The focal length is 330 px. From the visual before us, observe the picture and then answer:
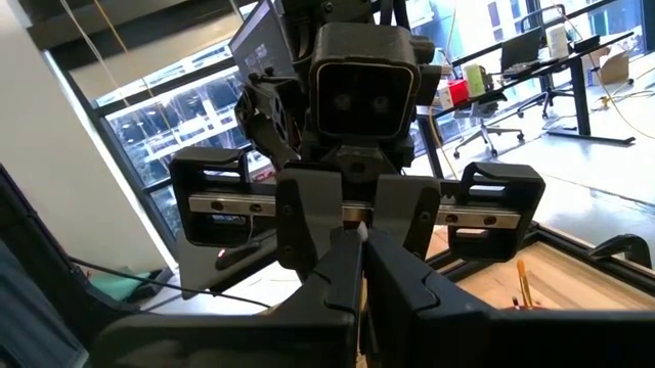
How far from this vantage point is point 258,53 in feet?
3.49

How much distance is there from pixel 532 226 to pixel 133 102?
350.4cm

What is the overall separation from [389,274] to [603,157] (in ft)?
10.31

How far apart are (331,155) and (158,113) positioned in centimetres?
357.1

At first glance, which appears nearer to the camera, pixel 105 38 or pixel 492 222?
pixel 492 222

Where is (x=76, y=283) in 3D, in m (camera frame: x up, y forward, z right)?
(-0.138, 0.450, -0.354)

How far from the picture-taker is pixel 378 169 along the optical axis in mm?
167

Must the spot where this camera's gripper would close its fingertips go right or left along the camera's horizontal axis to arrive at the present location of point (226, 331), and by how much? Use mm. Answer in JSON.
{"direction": "left", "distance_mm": 22}

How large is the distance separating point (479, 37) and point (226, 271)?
3.73 meters

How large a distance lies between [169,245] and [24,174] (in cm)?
135.2

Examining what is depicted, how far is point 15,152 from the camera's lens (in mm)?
2793

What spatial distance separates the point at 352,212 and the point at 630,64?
507.0 centimetres

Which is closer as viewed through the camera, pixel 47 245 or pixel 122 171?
pixel 47 245

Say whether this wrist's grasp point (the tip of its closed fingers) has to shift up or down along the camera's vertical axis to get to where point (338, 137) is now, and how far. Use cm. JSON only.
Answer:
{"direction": "up", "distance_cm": 4.2}

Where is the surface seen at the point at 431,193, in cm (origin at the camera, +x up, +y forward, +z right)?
(-0.5, 15.3, 4.5)

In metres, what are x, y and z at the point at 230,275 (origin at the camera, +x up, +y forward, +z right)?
(-0.228, 0.820, -0.256)

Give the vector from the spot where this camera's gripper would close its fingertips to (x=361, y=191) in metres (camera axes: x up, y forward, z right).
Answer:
(0.014, 0.063, 0.004)

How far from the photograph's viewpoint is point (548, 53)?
2428mm

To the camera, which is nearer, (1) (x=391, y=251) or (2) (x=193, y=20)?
(1) (x=391, y=251)

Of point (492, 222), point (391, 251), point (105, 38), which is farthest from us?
point (105, 38)

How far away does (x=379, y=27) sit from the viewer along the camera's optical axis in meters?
0.16

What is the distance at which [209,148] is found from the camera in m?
0.18

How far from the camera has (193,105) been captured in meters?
3.30

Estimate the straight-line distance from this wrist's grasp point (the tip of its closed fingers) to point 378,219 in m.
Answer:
0.05

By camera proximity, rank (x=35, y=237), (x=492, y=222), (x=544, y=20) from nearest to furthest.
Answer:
(x=492, y=222), (x=35, y=237), (x=544, y=20)

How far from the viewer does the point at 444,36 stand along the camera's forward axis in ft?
11.45

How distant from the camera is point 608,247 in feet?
1.62
